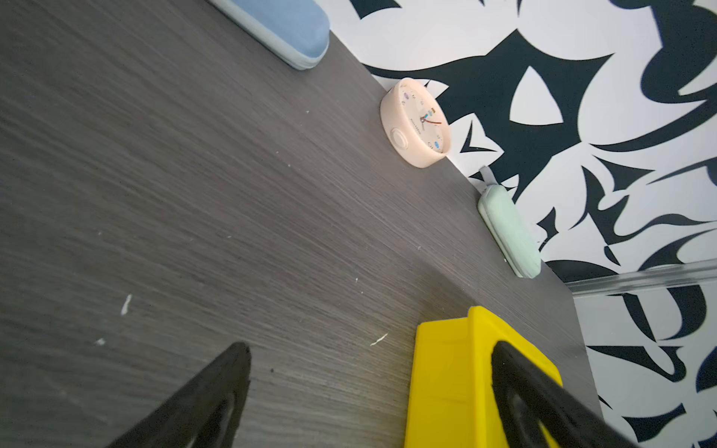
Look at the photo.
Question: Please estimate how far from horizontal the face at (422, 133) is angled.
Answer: About 5 deg.

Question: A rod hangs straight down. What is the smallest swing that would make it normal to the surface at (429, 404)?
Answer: About 82 deg.

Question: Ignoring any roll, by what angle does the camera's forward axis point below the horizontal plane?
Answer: About 45 deg.

